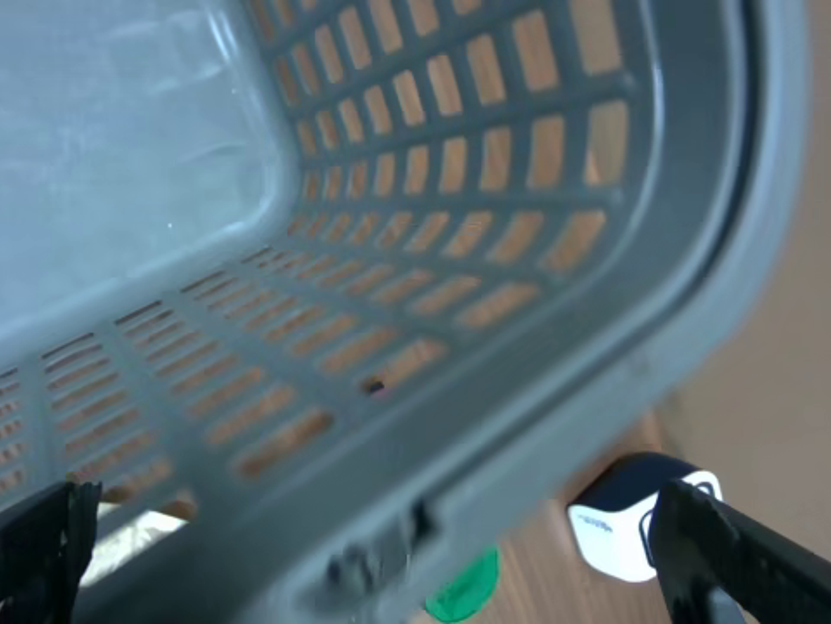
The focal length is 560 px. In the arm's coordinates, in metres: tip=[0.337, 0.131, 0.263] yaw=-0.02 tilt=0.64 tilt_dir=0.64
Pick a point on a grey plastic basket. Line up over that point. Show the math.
Grey plastic basket: at (199, 215)
Where the gripper would land: (316, 474)
Offset right in the image ≈ 0.035 m, ignoring height (the point only appears left of the landing spot because of the viewpoint)
Offset up in the image ≈ 0.070 m
Image right, in the arm's axes = (cos(yaw), sin(yaw)) = (cos(-0.02), sin(-0.02)) = (1.000, -0.020)
Image up, in the arm's axes = (-sin(yaw), cos(yaw)) = (0.020, 1.000)
Move = offset right · image right + offset up · image up = 0.035 · (1.000, -0.020) + 0.070 · (0.020, 1.000) = (0.036, 0.069) m
Target = tip + move = (0.337, 0.131) + (0.036, 0.069) = (0.373, 0.200) m
Length of the move = √(0.036² + 0.069²) = 0.078 m
Lined up already (within 0.02 m)? 0.078 ≥ 0.02, so no
